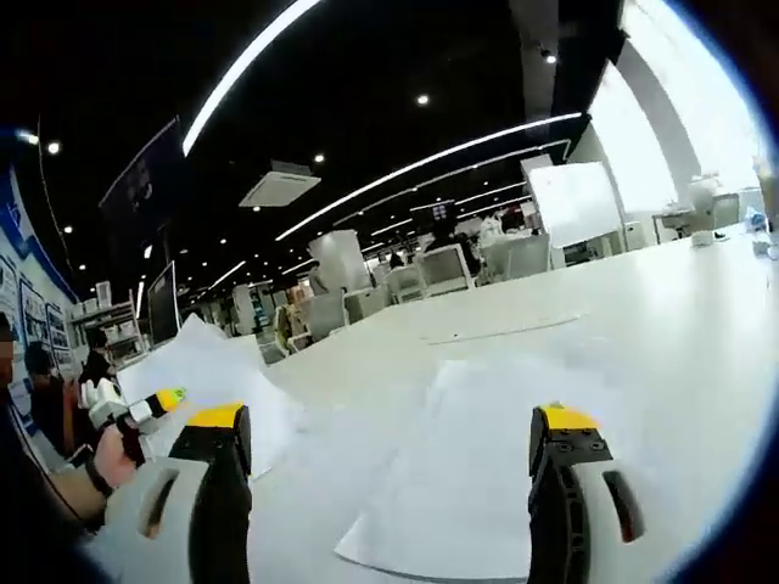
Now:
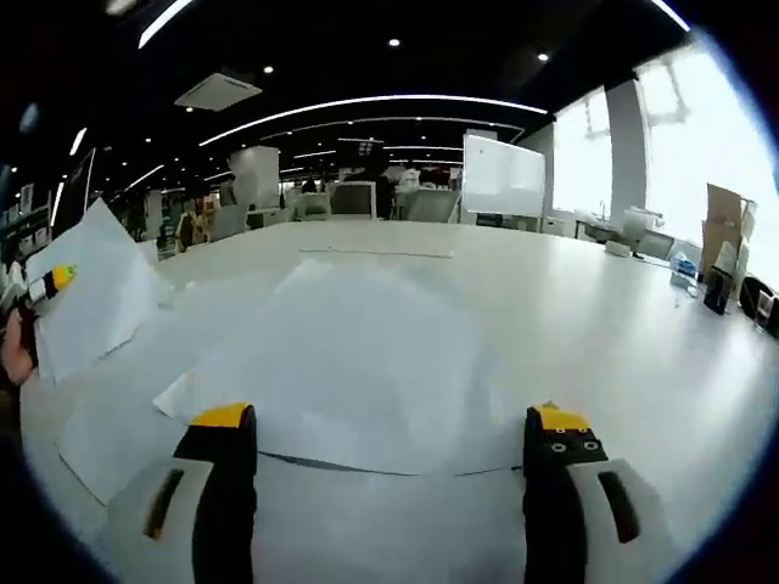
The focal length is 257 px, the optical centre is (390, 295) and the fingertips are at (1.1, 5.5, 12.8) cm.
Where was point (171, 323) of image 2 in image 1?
[317, 448]
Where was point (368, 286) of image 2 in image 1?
[519, 377]
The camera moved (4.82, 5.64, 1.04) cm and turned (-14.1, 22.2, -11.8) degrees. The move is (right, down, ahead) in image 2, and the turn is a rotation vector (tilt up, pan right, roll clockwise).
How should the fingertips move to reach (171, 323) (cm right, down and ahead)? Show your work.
Match in image 1: (317, 448)
Lens distortion: too large to triangulate
Depth by eye ≈ 20.1 cm
Right of the camera ≈ -23.7 cm
Down from the camera ≈ 3.0 cm
From the fingertips = (right, down, depth) − fingertips = (-23.7, 3.0, 20.1) − (1.1, 5.5, 12.8) = (-24.8, -2.5, 7.3) cm
If I closed now, would that point be between the fingertips? no
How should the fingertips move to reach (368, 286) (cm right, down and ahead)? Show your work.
Match in image 1: (519, 377)
Lens distortion: too large to triangulate
Depth by eye ≈ 30.3 cm
Right of the camera = (x − centre x) × depth / focal length = (368 − 390) × 30.3 / 257 = -2.6 cm
Down from the camera = (y − centre y) × depth / focal length = (286 − 295) × 30.3 / 257 = -1.1 cm
From the fingertips = (right, down, depth) − fingertips = (-2.6, -1.1, 30.3) − (1.1, 5.5, 12.8) = (-3.7, -6.6, 17.5) cm
If I closed now, would that point be between the fingertips? no
